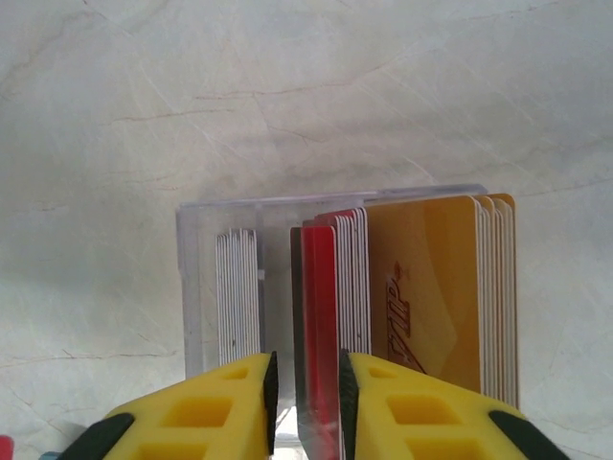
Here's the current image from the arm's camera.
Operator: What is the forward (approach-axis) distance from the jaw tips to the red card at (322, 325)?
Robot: The axial distance from the jaws to the red card at (322, 325) is 16 millimeters.
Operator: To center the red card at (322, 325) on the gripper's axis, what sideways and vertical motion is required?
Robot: The gripper is lined up with the red card at (322, 325) once it moves 4 millimeters right and 1 millimeter up.
